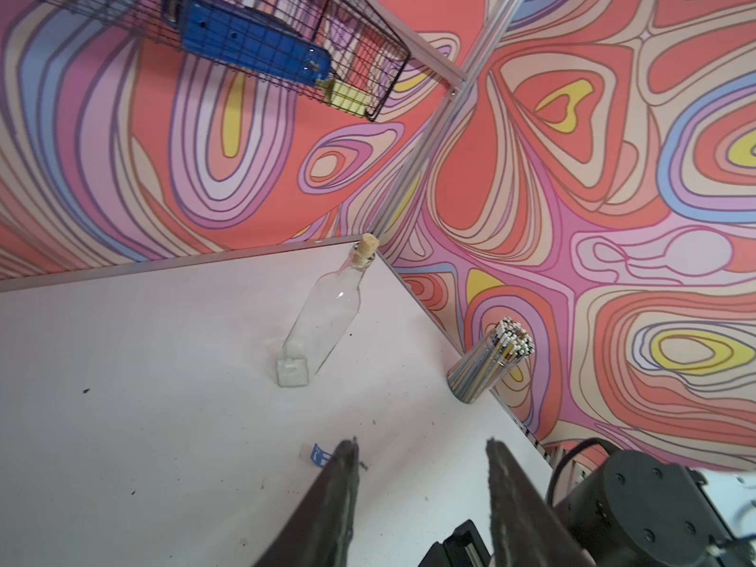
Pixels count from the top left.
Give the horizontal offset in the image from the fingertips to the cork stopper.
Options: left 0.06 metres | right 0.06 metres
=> left 0.06 metres
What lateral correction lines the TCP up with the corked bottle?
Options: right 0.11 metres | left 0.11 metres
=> left 0.11 metres
